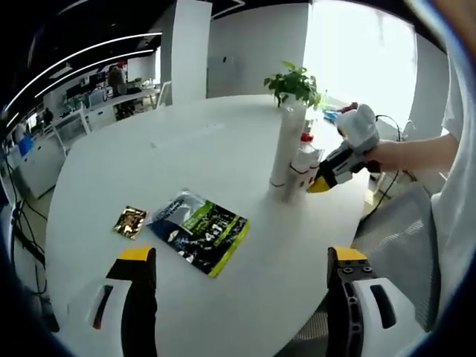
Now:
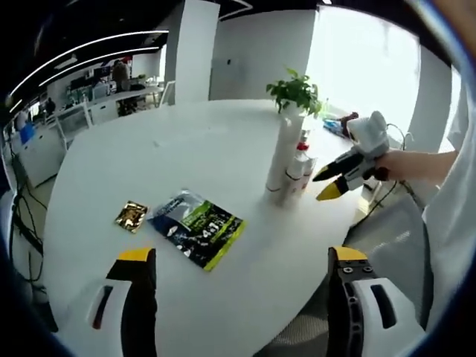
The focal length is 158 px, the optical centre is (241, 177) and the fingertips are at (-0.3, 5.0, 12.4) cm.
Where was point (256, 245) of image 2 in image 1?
[263, 246]
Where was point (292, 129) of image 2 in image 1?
[295, 120]
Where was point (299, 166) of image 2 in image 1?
[304, 159]
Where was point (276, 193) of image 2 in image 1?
[281, 189]
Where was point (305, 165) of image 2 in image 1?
[311, 157]
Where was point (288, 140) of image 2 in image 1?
[291, 133]
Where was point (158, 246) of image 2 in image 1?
[159, 250]
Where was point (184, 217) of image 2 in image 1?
[185, 220]
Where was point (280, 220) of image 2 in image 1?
[287, 217]
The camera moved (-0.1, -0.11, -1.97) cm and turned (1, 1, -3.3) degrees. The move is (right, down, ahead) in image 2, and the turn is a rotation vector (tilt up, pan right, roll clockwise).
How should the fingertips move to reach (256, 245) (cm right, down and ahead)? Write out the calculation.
Match in image 1: (263, 246)
Lens distortion: small
Without the rotation = (263, 246) rotated by (-1, -1, 3.3) degrees = (256, 250)
Parallax in y = 250 - 245 = 5 px, too small to triangulate
Depth by eye ≈ 25.1 cm
Right of the camera ≈ 2.6 cm
Down from the camera ≈ 11.6 cm
From the fingertips = (right, down, depth) - fingertips = (2.6, 11.6, 25.1) - (-0.3, 5.0, 12.4) = (2.9, 6.6, 12.7) cm
Between the fingers? no
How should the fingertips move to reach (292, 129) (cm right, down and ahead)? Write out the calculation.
Match in image 1: (295, 120)
Lens distortion: small
Without the rotation = (295, 120) rotated by (-1, -1, 3.3) degrees = (295, 126)
Parallax in x = 295 - 292 = 3 px, too small to triangulate
Depth by eye ≈ 25.3 cm
Right of the camera ≈ 8.9 cm
Down from the camera ≈ -8.3 cm
From the fingertips = (right, down, depth) - fingertips = (8.9, -8.3, 25.3) - (-0.3, 5.0, 12.4) = (9.2, -13.3, 12.9) cm
Between the fingers? no
